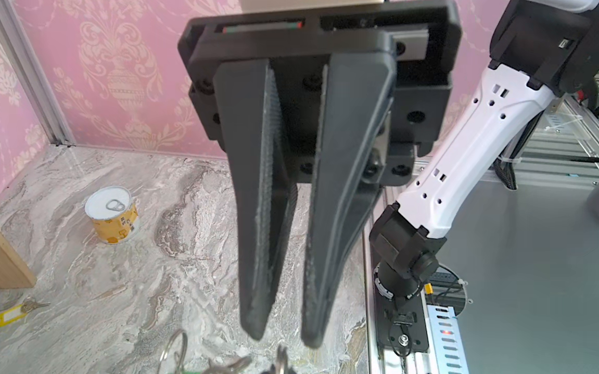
Pick the farther one: point (339, 322) or point (573, 78). Point (339, 322) is the more distant one.
I want to know how far point (502, 247) is from the camera. (Unit: inches) I'd estimate 24.9 inches.
Quick one: depth of point (297, 3), in inches? Approximately 5.0 inches.
Say how far point (459, 189) is from point (573, 78). (Unit: inches) Close to 5.9 inches.
please estimate depth for point (459, 189)
(Unit: inches) Maybe 17.3 inches.
How much distance separates the camera from point (398, 336), in inches? It's about 19.8 inches away.
